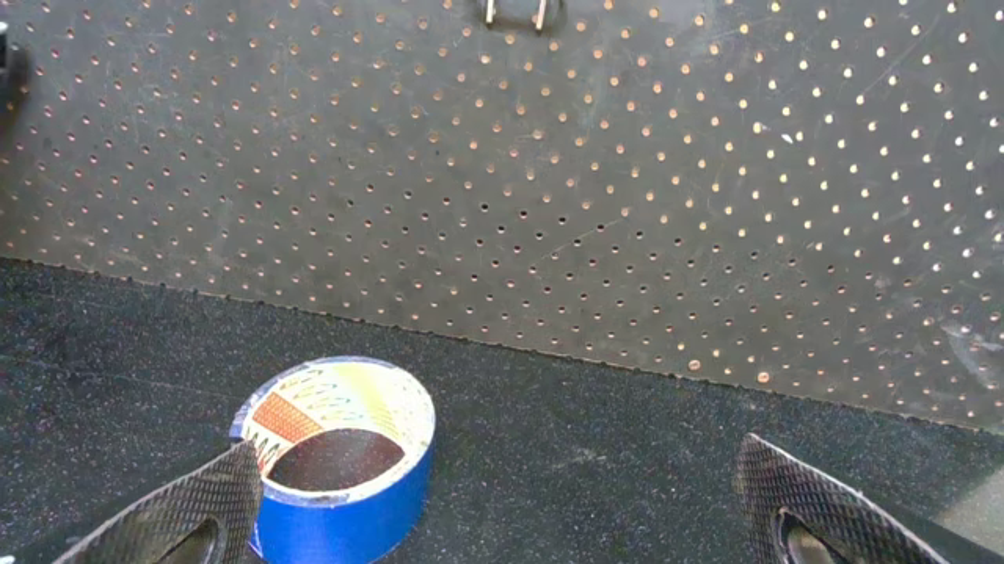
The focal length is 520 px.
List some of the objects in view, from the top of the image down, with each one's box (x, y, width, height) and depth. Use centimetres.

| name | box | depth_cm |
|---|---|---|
| black perforated metal panel | [0, 0, 1004, 431] | 31.1 |
| blue tape roll | [231, 357, 204, 207] | 21.1 |

